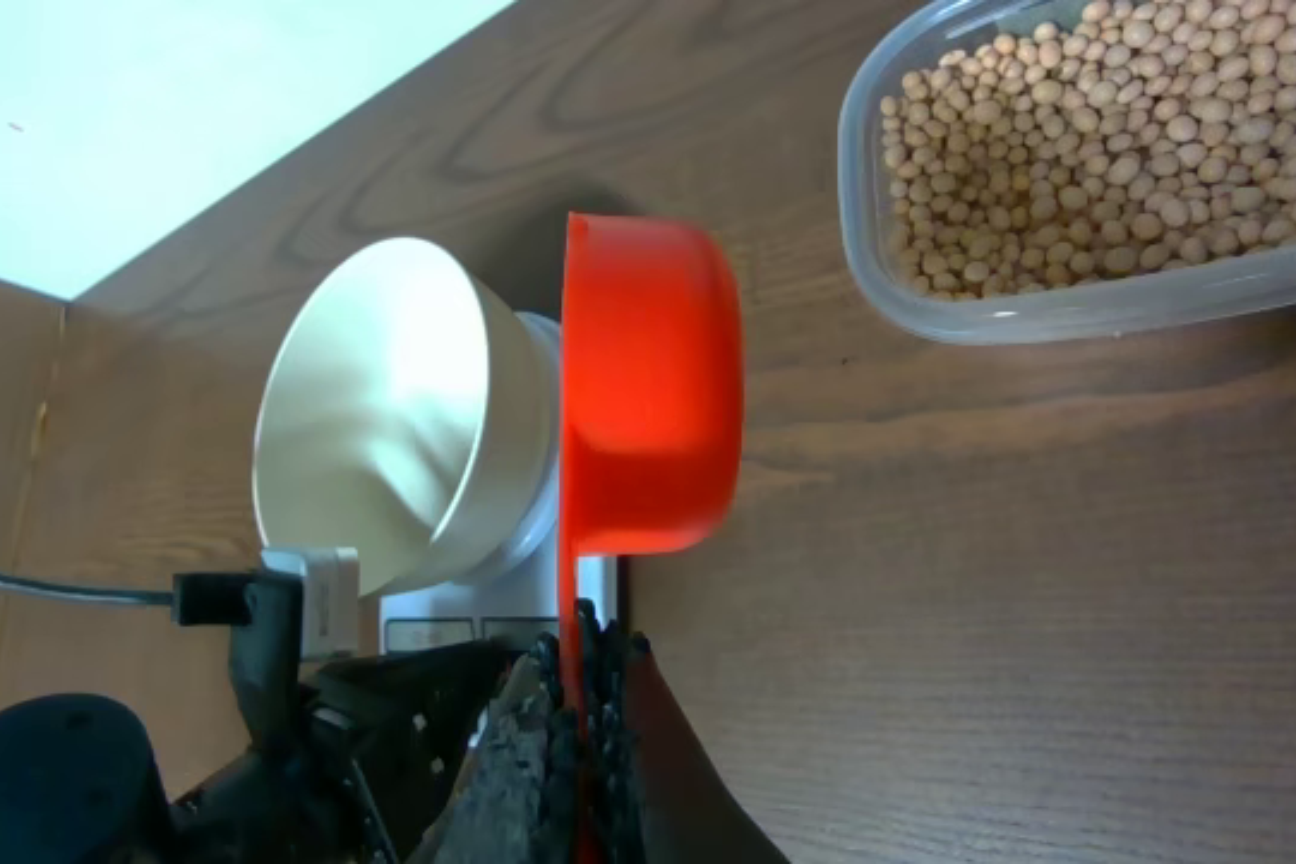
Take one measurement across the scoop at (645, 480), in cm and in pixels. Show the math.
Physical size ≈ 2.2 cm
Endpoints: (561, 479), (736, 483)
Apparent size = √((736 − 561)² + (483 − 479)²) = 175 px
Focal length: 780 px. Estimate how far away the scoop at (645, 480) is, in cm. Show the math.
Depth = focal length × physical size ÷ apparent size = 780 × 2.2 ÷ 175 = 9.8 cm
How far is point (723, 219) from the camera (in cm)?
37.0
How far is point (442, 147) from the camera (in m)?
0.529
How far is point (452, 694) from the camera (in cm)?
34.0
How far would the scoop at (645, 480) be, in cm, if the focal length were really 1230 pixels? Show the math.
Depth = focal length × physical size ÷ apparent size = 1230 × 2.2 ÷ 175 = 15.5 cm
